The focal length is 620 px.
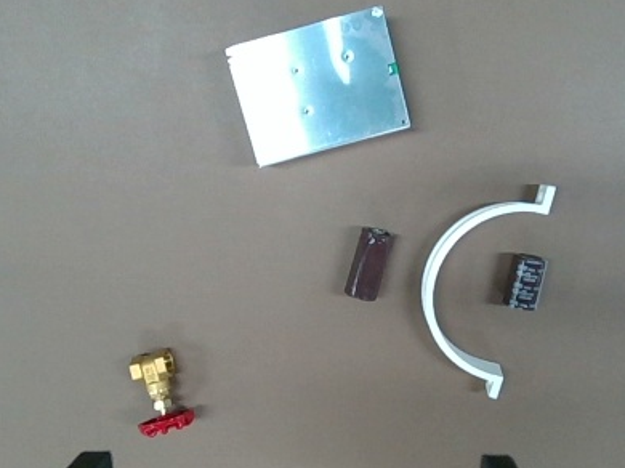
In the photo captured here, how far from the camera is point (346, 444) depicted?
601 millimetres

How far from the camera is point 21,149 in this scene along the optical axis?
0.56 m

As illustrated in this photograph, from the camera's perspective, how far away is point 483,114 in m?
0.54

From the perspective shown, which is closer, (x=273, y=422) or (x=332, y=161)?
(x=332, y=161)

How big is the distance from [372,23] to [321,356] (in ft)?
0.98

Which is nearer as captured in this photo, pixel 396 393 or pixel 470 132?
pixel 470 132

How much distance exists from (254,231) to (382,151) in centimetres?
13.6

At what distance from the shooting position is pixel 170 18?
0.54 metres

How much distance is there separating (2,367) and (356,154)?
0.39 metres

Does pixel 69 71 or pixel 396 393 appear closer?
pixel 69 71

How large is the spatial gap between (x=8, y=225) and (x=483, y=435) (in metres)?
0.49

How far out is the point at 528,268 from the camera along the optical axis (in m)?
0.54

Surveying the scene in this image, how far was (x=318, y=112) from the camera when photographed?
51.0cm

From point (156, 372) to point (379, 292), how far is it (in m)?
0.22

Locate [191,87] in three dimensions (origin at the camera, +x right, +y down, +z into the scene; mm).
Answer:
(-105, -127, 549)

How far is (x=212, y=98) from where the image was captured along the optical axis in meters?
0.55

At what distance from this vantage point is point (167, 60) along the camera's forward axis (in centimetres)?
54.6

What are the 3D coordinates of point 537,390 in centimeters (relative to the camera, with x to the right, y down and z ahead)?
(21.7, 15.0, 58.3)

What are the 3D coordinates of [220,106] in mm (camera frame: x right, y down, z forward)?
(-80, -111, 551)

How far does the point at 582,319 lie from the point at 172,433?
0.41 metres

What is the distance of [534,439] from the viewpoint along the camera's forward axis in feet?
1.94
